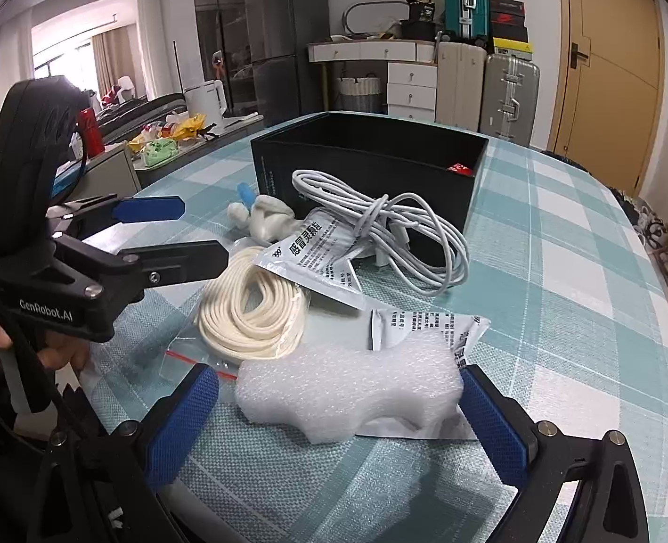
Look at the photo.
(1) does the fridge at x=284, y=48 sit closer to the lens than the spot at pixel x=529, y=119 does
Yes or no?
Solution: No
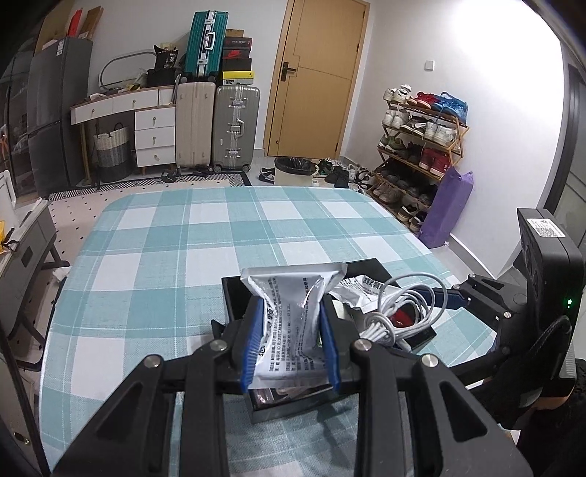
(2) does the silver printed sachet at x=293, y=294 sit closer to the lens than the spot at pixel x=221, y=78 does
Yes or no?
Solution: Yes
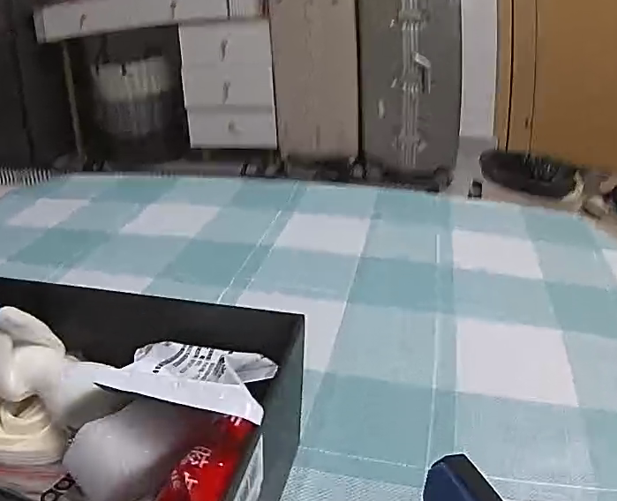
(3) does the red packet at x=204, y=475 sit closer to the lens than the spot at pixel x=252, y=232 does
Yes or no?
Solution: Yes
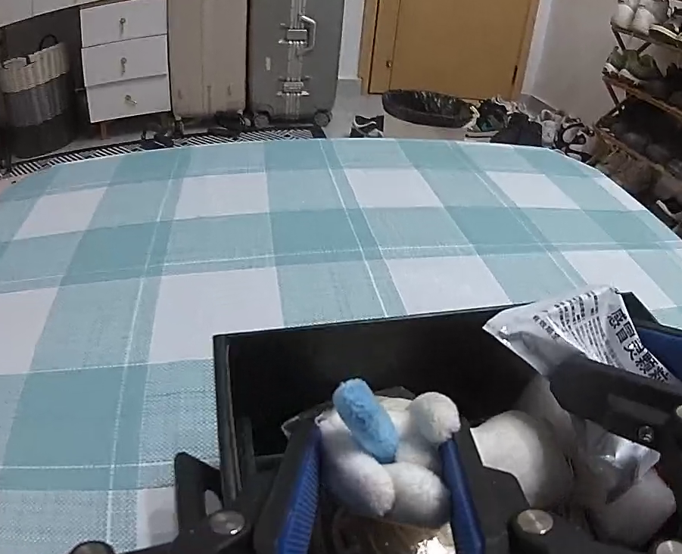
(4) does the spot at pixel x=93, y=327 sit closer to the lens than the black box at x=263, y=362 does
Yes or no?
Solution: No
